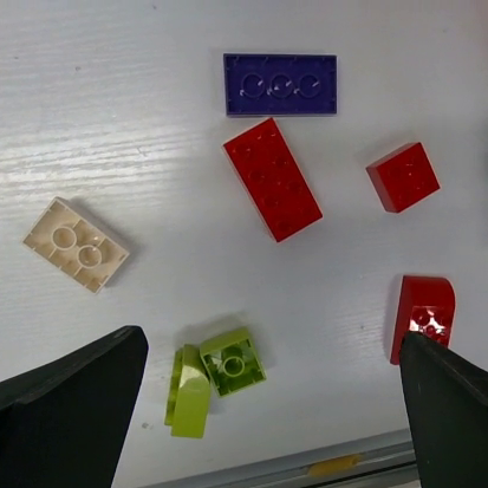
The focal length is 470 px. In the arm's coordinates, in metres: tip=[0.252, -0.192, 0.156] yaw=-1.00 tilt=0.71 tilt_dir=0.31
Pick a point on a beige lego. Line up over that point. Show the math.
Beige lego: at (62, 236)
Spot straight below the gripper: (226, 268)
Offset right in the image ≈ -0.089 m
Offset up in the image ≈ 0.023 m
Image right, in the arm's axes = (cos(yaw), sin(yaw)) = (cos(-1.00), sin(-1.00)) = (0.540, -0.841)
Image up, in the arm's axes = (-sin(yaw), cos(yaw)) = (0.841, 0.540)
Move = offset right × image right + offset up × image up = -0.089 × (0.540, -0.841) + 0.023 × (0.841, 0.540) = (-0.029, 0.087) m
New position = tip + move = (0.252, -0.192) + (-0.029, 0.087) = (0.223, -0.105) m
Length of the move = √((-0.029)² + 0.087²) = 0.092 m
Lined up before moving (within 0.02 m)? 0.092 ≥ 0.02, so no
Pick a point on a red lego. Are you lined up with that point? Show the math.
Red lego: at (260, 156)
Spot straight below the gripper: (226, 268)
Offset right in the image ≈ 0.018 m
Offset up in the image ≈ 0.066 m
Image right, in the arm's axes = (cos(yaw), sin(yaw)) = (cos(-1.00), sin(-1.00)) = (0.540, -0.841)
Image up, in the arm's axes = (-sin(yaw), cos(yaw)) = (0.841, 0.540)
Move = offset right × image right + offset up × image up = 0.018 × (0.540, -0.841) + 0.066 × (0.841, 0.540) = (0.065, 0.021) m
New position = tip + move = (0.252, -0.192) + (0.065, 0.021) = (0.317, -0.171) m
Length of the move = √(0.065² + 0.021²) = 0.068 m
Lined up (within 0.02 m)? 0.068 ≥ 0.02, so no
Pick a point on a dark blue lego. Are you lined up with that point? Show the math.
Dark blue lego: at (266, 85)
Spot straight below the gripper: (226, 268)
Offset right in the image ≈ 0.023 m
Offset up in the image ≈ 0.106 m
Image right, in the arm's axes = (cos(yaw), sin(yaw)) = (cos(-1.00), sin(-1.00)) = (0.540, -0.841)
Image up, in the arm's axes = (-sin(yaw), cos(yaw)) = (0.841, 0.540)
Move = offset right × image right + offset up × image up = 0.023 × (0.540, -0.841) + 0.106 × (0.841, 0.540) = (0.102, 0.038) m
New position = tip + move = (0.252, -0.192) + (0.102, 0.038) = (0.354, -0.154) m
Length of the move = √(0.102² + 0.038²) = 0.109 m
Lined up (within 0.02 m)? 0.109 ≥ 0.02, so no
